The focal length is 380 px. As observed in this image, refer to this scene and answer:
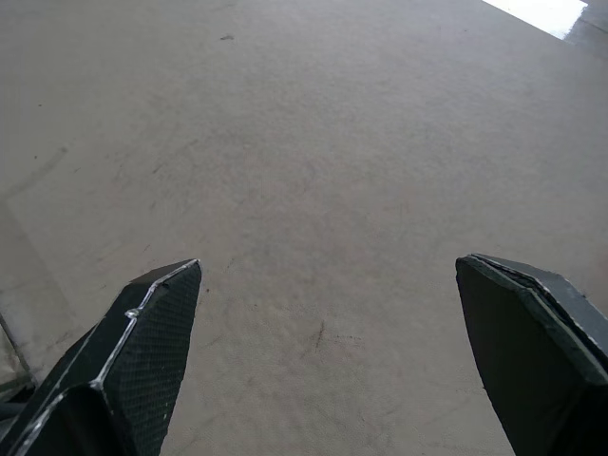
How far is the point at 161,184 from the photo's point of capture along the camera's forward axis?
18.4cm

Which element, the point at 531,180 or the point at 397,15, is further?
the point at 397,15

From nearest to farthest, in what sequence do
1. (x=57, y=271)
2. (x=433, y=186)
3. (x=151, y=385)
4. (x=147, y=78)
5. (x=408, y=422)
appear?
1. (x=151, y=385)
2. (x=408, y=422)
3. (x=57, y=271)
4. (x=433, y=186)
5. (x=147, y=78)

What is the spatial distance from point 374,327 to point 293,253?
4.6cm

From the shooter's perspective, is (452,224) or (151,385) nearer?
(151,385)

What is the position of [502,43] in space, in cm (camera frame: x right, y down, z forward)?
(13.5, -12.3, 24.6)

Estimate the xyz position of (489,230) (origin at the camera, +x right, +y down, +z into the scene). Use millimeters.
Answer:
(88, 1, 172)

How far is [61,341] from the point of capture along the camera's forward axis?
14.4 cm

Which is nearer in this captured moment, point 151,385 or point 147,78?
point 151,385

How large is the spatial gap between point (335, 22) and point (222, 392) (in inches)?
9.38

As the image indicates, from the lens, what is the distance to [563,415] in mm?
61

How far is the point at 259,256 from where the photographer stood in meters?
0.164

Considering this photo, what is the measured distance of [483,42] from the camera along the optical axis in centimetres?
24.7

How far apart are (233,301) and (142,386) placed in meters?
0.087

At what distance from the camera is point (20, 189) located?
0.182 m

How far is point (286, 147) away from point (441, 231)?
87 millimetres

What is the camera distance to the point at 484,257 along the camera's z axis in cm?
9.2

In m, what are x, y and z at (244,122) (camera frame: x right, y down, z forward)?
(-0.029, -0.058, 0.205)

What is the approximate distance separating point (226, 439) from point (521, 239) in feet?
0.489

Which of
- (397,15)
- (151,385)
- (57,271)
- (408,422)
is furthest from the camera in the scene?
(397,15)

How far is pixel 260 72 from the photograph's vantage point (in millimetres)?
227

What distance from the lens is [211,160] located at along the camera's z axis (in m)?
0.192

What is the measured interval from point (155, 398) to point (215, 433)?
0.068 meters
